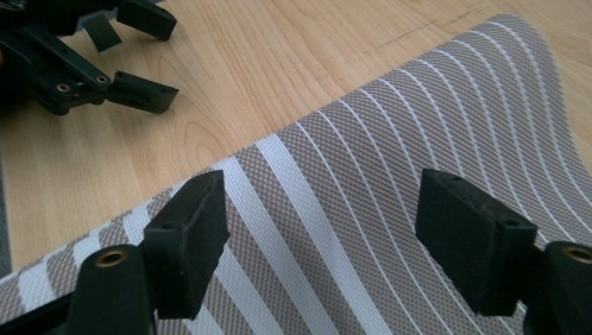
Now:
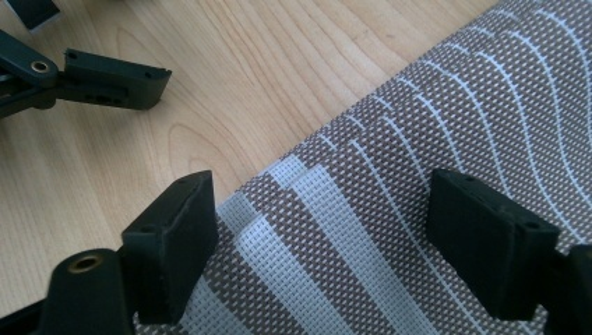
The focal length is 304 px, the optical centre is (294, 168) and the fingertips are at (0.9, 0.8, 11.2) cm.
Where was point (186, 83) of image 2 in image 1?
[201, 96]
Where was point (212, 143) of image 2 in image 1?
[214, 135]
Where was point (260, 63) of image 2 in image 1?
[253, 88]
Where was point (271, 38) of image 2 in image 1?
[262, 73]
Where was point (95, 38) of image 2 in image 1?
[143, 62]
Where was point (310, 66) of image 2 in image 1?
[286, 93]
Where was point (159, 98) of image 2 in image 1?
[168, 107]
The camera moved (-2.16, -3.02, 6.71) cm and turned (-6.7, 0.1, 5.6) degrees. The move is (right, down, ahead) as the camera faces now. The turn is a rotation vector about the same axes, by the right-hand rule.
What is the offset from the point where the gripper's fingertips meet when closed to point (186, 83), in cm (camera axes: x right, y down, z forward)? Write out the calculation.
Same point in image 1: (201, 96)
Lens distortion: small
Corrected for the turn = (201, 96) rotated by (6.7, -0.1, -5.6) degrees = (189, 67)
Shift in y = 67 - 83 = -16 px
Pixels from centre = 67 - 168 = -101 px
Depth = (focal length * move down - pixels from centre * move ahead) / shift = (304 * (-3.02) - (-101) * 6.71) / (-16) = (-918.08 - (-677.71)) / (-16) = -240.37 / (-16) = 15.0 cm
Right of the camera = (x - centre x) * depth / focal length = (186 - 294) * 15.0 / 304 = -5.3 cm
Down from the camera = (y - centre y) * depth / focal length = (83 - 168) * 15.0 / 304 = -4.2 cm
Offset = (right, down, depth) - fingertips = (-5.3, -4.2, 15.0) - (0.9, 0.8, 11.2) = (-6.2, -5.0, 3.8) cm
Would the fingertips close on that exact spot? no
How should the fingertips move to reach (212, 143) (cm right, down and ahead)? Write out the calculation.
Same point in image 1: (214, 135)
Lens distortion: small
Corrected for the turn = (214, 135) rotated by (6.7, -0.1, -5.6) degrees = (207, 107)
Shift in y = 107 - 143 = -36 px
Pixels from centre = 107 - 168 = -61 px
Depth = (focal length * move down - pixels from centre * move ahead) / shift = (304 * (-3.02) - (-61) * 6.71) / (-36) = (-918.08 - (-409.31)) / (-36) = -508.77 / (-36) = 14.1 cm
Right of the camera = (x - centre x) * depth / focal length = (212 - 294) * 14.1 / 304 = -3.8 cm
Down from the camera = (y - centre y) * depth / focal length = (143 - 168) * 14.1 / 304 = -1.2 cm
Offset = (right, down, depth) - fingertips = (-3.8, -1.2, 14.1) - (0.9, 0.8, 11.2) = (-4.7, -2.0, 2.9) cm
Would the fingertips close on that exact spot? no
